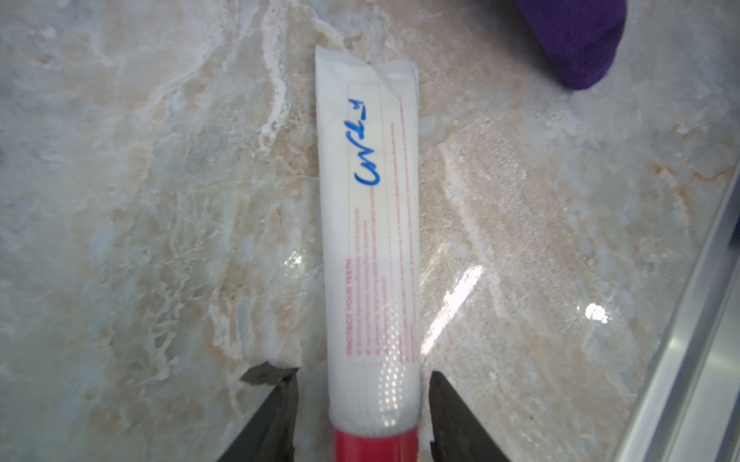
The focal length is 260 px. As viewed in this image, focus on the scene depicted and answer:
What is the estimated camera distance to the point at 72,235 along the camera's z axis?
9.9 cm

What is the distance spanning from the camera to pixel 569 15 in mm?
112

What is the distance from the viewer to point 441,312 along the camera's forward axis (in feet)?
0.361

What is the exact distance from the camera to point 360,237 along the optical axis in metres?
0.096

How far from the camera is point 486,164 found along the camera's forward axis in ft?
0.408

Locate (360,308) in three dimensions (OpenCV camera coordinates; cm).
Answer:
(-0.2, 2.5, 9.1)

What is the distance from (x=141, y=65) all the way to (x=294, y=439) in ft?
0.518

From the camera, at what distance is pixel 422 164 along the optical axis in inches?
4.74

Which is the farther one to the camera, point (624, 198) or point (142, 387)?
point (624, 198)

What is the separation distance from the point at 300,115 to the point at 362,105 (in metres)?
0.030

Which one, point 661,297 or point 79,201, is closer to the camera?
point 79,201

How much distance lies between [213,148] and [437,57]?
113mm

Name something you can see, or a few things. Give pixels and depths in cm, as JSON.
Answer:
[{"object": "toothpaste tube", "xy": [370, 240], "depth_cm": 9.7}]

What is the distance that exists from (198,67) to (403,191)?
105 millimetres

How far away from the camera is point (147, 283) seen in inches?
3.90

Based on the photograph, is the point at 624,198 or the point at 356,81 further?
the point at 624,198

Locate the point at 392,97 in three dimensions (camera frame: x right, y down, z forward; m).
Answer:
(0.011, -0.053, 0.110)

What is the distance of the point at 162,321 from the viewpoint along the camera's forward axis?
97 mm
